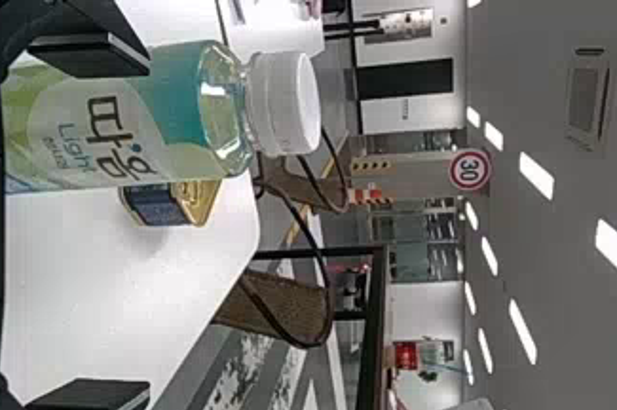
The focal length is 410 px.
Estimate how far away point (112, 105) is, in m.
0.159
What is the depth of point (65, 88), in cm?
16.2
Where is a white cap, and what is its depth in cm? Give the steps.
Position in the image: (283, 107)
Edge pixels: (283, 54), (283, 154)
Size in pixels = 154 - 54 = 100 px
True size ~ 4.2 cm
Distance from the camera = focal length * true size / size in pixels = 410 * 4.2 / 100 = 17.2 cm
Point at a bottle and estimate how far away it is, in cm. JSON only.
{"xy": [173, 126], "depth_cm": 16.0}
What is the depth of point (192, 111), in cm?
15.8
